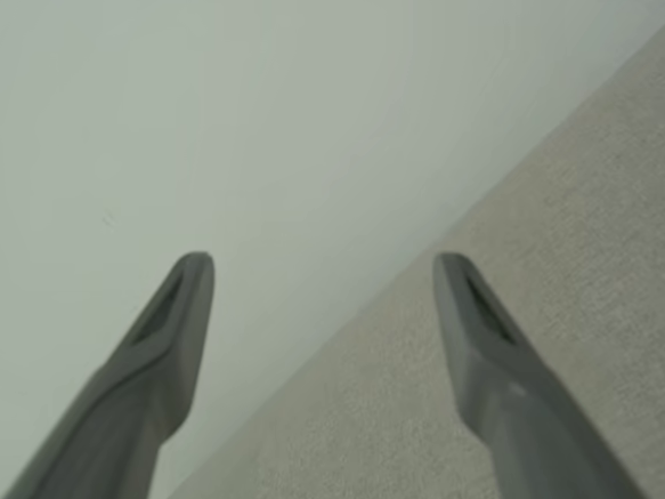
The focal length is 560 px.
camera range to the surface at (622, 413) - 22.9 centimeters
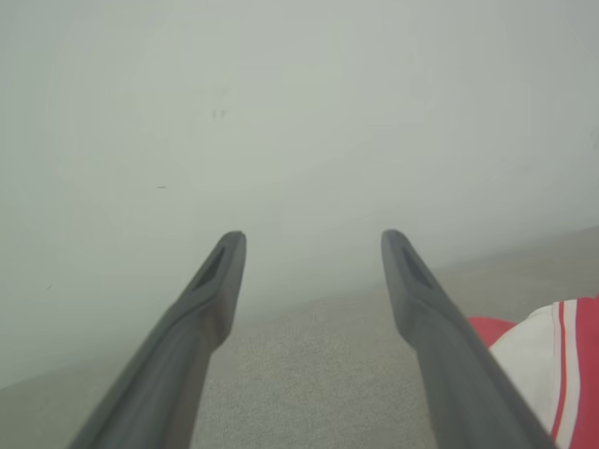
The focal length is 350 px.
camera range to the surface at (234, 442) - 28.5 centimeters
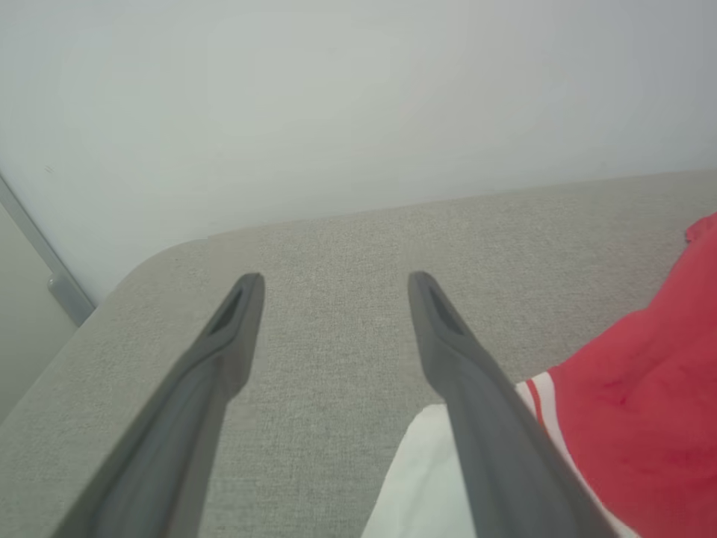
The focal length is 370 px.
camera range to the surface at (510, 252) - 31.3 centimeters
